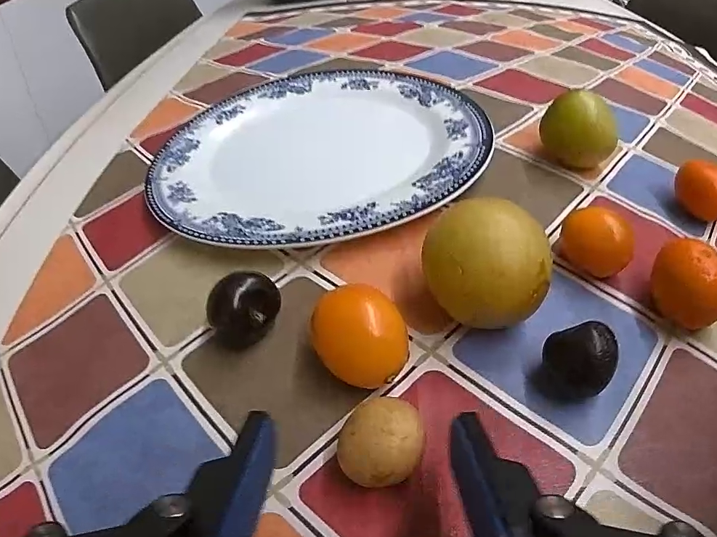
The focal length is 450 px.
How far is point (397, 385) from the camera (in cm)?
15.9
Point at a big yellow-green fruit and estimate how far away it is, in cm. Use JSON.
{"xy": [487, 263], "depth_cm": 14.3}
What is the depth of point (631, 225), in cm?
20.6
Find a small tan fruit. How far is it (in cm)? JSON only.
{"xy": [382, 443], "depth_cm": 12.3}
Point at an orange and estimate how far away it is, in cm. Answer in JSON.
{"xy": [360, 336], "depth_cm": 14.4}
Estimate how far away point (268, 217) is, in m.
0.21
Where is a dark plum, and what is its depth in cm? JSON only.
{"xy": [244, 310], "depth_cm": 16.3}
